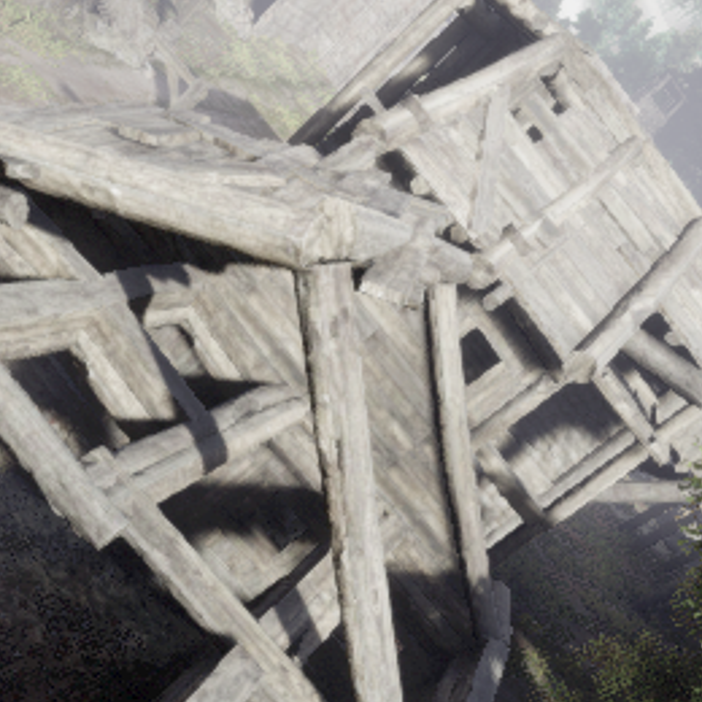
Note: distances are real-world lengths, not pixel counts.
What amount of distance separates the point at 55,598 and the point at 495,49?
1730 centimetres

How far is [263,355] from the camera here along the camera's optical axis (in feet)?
39.5

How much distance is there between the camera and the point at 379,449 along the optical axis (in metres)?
11.8

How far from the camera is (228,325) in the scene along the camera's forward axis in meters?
12.0

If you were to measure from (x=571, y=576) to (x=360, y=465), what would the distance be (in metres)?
19.8

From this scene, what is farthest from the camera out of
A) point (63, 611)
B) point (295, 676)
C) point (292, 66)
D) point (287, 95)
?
point (292, 66)

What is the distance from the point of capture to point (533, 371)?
14.7m

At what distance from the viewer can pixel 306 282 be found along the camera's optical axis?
675 cm

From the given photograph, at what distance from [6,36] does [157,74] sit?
7.27 metres

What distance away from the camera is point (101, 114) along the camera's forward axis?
990 centimetres

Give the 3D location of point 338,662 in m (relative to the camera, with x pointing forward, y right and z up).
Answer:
(12.57, -0.18, -4.79)

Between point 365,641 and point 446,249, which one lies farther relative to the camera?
point 446,249

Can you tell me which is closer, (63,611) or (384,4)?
(63,611)

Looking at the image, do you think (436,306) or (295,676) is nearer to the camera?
(295,676)

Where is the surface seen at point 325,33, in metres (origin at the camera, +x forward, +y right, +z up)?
(50.24, -1.21, 16.01)

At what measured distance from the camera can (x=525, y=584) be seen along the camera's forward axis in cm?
2192

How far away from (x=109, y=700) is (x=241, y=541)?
2.95 metres

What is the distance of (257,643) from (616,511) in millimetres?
29964

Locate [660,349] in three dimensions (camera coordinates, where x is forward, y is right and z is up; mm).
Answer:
(16348, 5818, -80)

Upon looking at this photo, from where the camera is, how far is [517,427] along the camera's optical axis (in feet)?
64.1

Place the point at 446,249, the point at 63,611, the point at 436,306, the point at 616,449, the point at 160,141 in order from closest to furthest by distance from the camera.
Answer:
the point at 160,141
the point at 446,249
the point at 436,306
the point at 63,611
the point at 616,449

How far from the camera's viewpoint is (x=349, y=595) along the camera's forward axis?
698 centimetres

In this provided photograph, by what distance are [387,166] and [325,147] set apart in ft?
24.3
